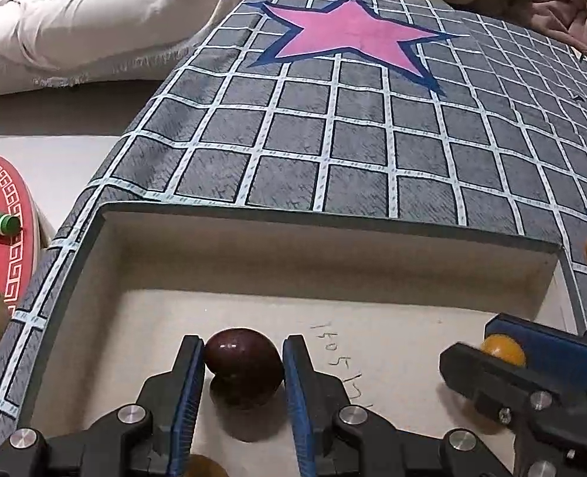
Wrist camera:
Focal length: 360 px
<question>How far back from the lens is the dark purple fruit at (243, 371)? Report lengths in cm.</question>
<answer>11.0 cm.</answer>
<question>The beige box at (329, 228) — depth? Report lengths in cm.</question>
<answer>13.8 cm.</answer>
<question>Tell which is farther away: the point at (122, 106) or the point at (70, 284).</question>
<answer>The point at (122, 106).</answer>
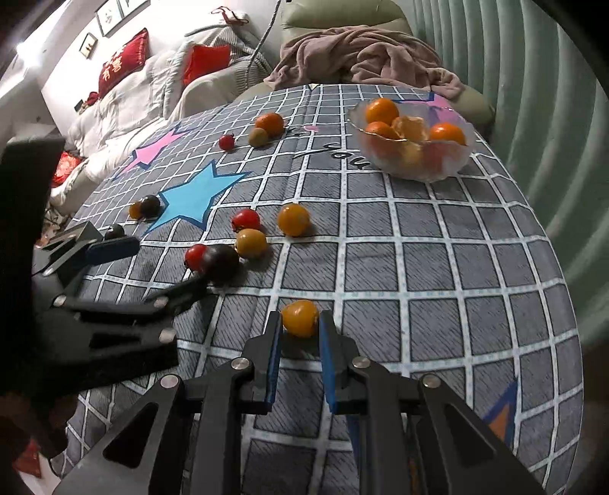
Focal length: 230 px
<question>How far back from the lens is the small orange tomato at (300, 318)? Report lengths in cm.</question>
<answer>11.3 cm.</answer>
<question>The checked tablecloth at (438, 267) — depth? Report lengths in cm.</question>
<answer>13.6 cm.</answer>
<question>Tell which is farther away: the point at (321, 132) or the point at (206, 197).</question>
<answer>The point at (321, 132).</answer>
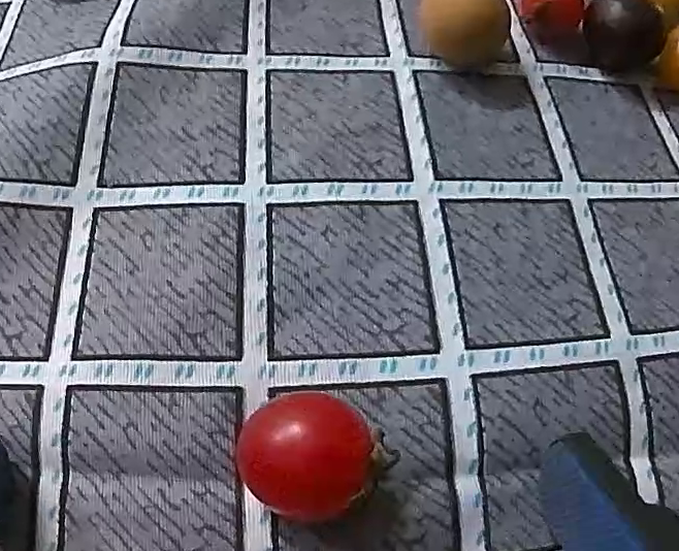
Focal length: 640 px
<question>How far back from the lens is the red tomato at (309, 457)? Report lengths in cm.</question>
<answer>9.7 cm.</answer>
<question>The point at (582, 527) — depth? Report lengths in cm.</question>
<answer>9.6 cm.</answer>
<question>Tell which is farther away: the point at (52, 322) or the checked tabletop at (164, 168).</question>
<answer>The checked tabletop at (164, 168).</answer>
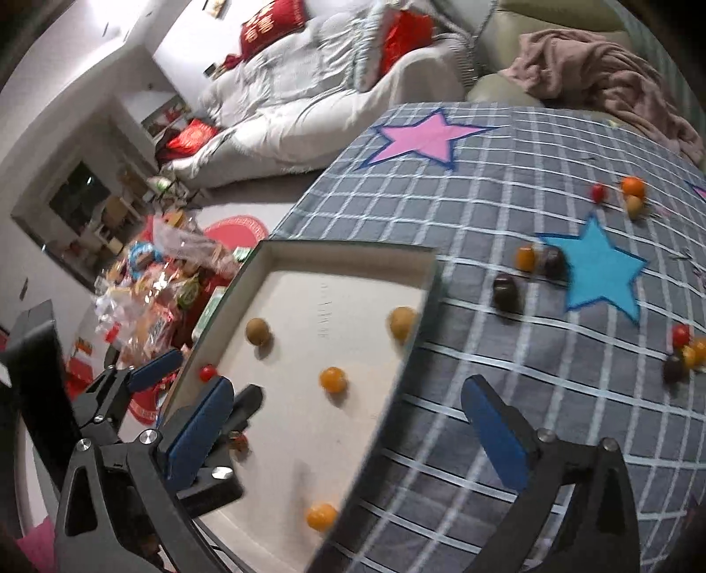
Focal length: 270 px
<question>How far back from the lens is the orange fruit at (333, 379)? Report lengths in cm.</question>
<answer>19.6 cm.</answer>
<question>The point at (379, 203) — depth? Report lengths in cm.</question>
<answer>31.6 cm.</answer>
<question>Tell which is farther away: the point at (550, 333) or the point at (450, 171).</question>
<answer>The point at (450, 171).</answer>
